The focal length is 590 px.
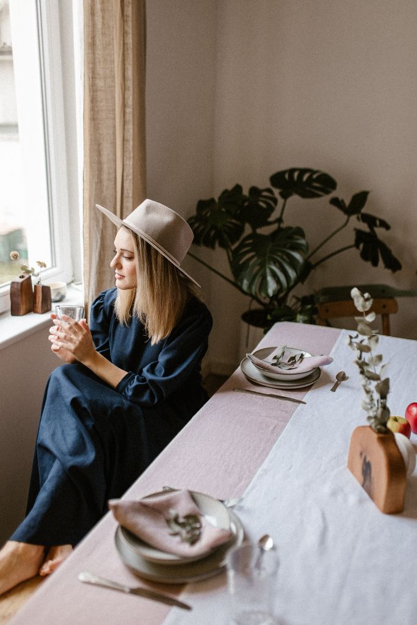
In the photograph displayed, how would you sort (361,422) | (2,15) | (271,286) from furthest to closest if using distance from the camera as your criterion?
(271,286)
(2,15)
(361,422)

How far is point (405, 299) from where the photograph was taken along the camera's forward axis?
319 cm

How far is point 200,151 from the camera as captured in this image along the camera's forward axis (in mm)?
3172

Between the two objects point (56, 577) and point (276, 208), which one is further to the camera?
point (276, 208)

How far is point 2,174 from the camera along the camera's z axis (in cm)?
219

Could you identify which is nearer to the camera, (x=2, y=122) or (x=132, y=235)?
(x=132, y=235)

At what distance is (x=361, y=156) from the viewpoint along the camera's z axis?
3080 millimetres

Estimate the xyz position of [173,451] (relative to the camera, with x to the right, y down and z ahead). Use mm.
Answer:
(-72, 286, 1211)

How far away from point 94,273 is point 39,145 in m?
0.57

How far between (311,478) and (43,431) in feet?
2.52

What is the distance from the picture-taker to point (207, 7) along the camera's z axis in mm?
2986

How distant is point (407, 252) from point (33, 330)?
2.05 metres

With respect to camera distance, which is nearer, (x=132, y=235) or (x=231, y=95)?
(x=132, y=235)

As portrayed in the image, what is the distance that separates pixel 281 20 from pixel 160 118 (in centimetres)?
89

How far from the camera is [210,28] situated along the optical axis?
3.06 metres

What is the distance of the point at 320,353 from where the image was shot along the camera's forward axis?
5.83 ft

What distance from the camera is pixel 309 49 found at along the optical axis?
118 inches

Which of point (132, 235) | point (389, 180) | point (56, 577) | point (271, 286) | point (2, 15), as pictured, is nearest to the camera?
point (56, 577)

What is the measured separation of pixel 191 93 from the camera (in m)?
2.96

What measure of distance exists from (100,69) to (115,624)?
1.78 meters

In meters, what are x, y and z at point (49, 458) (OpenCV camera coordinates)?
(-0.42, 0.38, 1.55)

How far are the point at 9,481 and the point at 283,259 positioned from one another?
141 centimetres

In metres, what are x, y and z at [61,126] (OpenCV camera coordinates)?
(-0.57, -0.73, 2.29)
